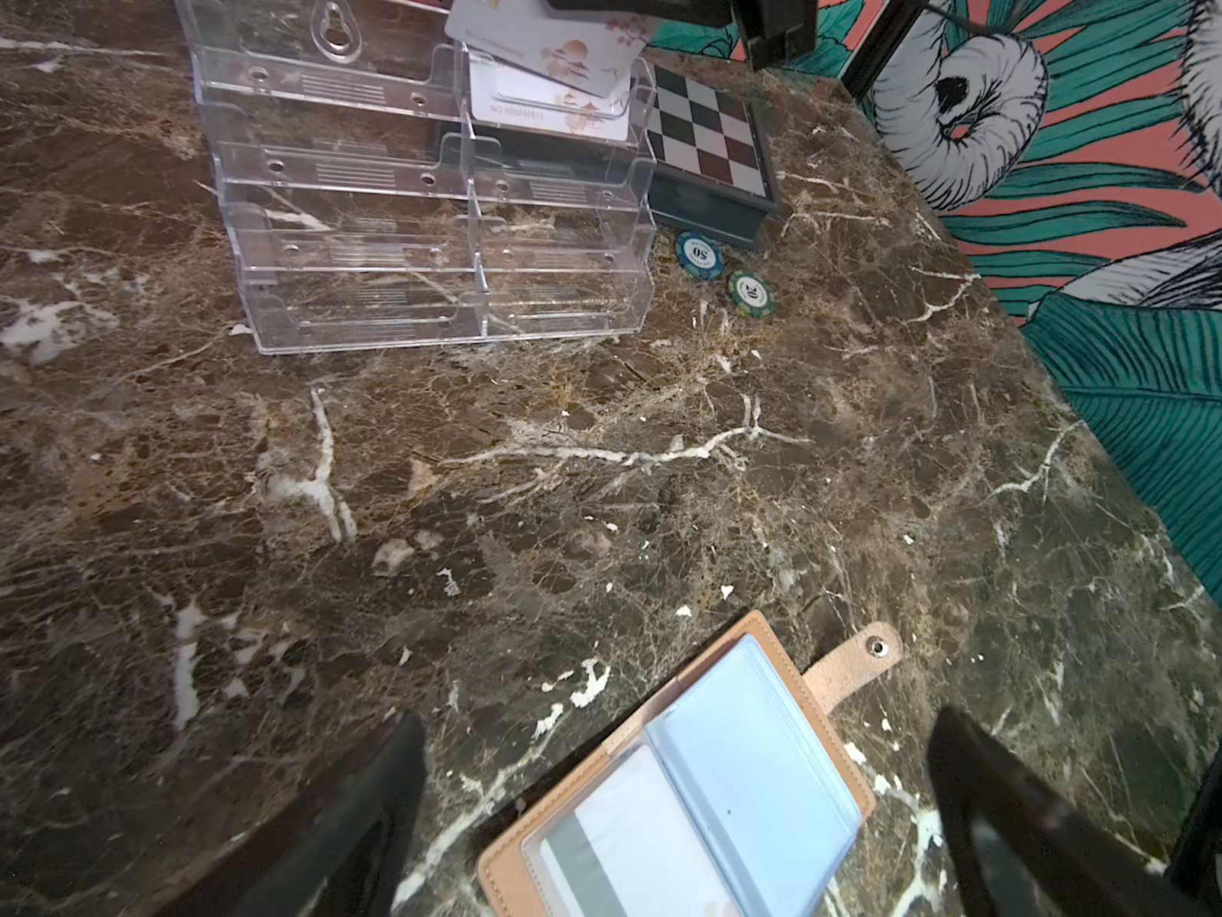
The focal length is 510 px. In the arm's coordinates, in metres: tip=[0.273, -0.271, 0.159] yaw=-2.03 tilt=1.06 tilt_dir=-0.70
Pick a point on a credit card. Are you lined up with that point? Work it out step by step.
Credit card: pixel (544, 35)
Spot straight below the gripper: (526, 764)
Gap right in the picture ≈ -0.048 m (as if seen from straight overhead; perspective puts the point's pixel right of the landing spot)
Gap up in the picture ≈ 0.272 m
Picture right, in the arm's axes = (cos(yaw), sin(yaw)) = (cos(-2.03), sin(-2.03)) = (-0.443, -0.896)
Picture up, in the arm's axes = (-sin(yaw), cos(yaw)) = (0.896, -0.443)
Move = gap right × picture right + gap up × picture up = -0.048 × (-0.443, -0.896) + 0.272 × (0.896, -0.443) = (0.265, -0.077) m
Goal = tip + move = (0.273, -0.271) + (0.265, -0.077) = (0.538, -0.348) m
Distance to move = √(0.265² + (-0.077)²) = 0.276 m
Lined up (within 0.02 m)? 0.276 ≥ 0.02, so no
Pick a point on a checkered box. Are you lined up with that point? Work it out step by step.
Checkered box: pixel (707, 134)
Spot straight below the gripper: (526, 764)
Gap right in the picture ≈ 0.076 m
Gap up in the picture ≈ 0.387 m
Picture right, in the arm's axes = (cos(yaw), sin(yaw)) = (cos(-2.03), sin(-2.03)) = (-0.443, -0.896)
Picture up, in the arm's axes = (-sin(yaw), cos(yaw)) = (0.896, -0.443)
Move = gap right × picture right + gap up × picture up = 0.076 × (-0.443, -0.896) + 0.387 × (0.896, -0.443) = (0.313, -0.240) m
Goal = tip + move = (0.273, -0.271) + (0.313, -0.240) = (0.586, -0.511) m
Distance to move = √(0.313² + (-0.240)²) = 0.394 m
Lined up (within 0.02 m)? 0.394 ≥ 0.02, so no
